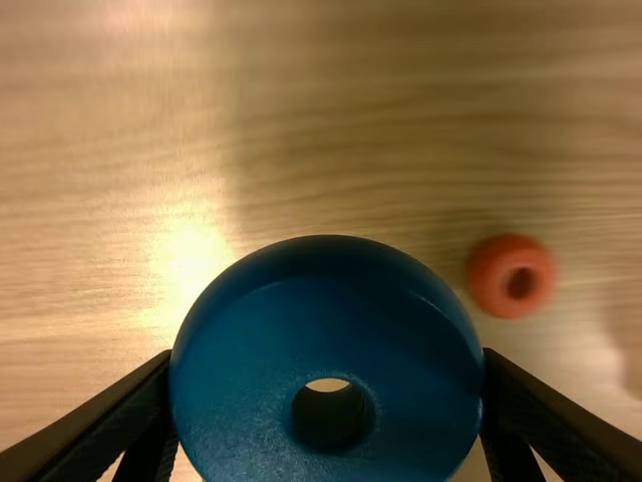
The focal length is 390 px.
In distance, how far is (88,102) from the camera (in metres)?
0.16

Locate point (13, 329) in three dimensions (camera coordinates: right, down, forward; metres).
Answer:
(-0.149, 0.044, 0.186)

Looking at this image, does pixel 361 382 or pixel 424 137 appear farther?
pixel 424 137

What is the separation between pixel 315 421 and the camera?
0.273 ft

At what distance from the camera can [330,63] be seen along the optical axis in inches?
6.63

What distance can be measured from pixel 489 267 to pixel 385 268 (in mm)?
134

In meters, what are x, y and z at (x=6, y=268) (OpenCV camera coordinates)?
(-0.145, 0.013, 0.177)

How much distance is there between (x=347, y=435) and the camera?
0.08 meters

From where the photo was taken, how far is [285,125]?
0.570 feet

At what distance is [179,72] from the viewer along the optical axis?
0.16 metres

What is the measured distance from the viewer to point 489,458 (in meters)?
0.07

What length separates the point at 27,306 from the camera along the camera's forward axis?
0.603 feet

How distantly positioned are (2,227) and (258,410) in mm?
167

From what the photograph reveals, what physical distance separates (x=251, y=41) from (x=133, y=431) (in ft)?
0.50

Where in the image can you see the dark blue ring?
[326,300]

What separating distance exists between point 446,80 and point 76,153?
165 mm

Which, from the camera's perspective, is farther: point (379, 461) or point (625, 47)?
point (625, 47)

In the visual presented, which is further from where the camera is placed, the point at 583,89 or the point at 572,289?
the point at 572,289
